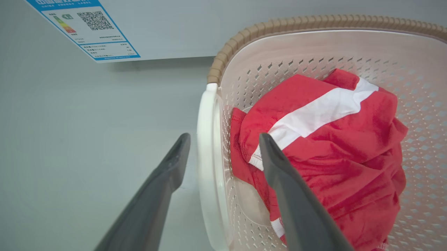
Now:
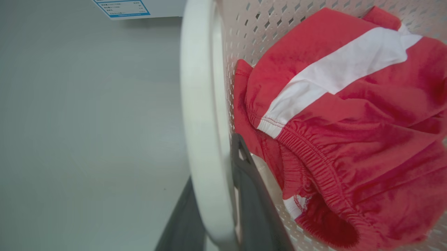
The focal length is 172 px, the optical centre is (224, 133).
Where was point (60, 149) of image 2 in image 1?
[44, 210]
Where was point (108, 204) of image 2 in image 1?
out of view
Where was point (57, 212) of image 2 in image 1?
out of view
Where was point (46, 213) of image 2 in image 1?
out of view
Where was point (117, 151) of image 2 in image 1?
[110, 212]
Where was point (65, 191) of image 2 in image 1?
out of view
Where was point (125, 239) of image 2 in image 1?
out of view
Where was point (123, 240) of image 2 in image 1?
out of view
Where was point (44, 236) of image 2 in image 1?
out of view
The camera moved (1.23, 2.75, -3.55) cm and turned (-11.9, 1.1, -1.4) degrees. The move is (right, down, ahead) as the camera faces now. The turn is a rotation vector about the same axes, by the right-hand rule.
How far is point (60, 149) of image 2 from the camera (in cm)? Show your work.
Match in image 1: (44, 210)
Lens distortion: too large to triangulate
Depth ≈ 27.7 cm
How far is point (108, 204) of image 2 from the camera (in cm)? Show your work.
Match in image 1: out of view, so can't triangulate
Depth ≈ 28.0 cm
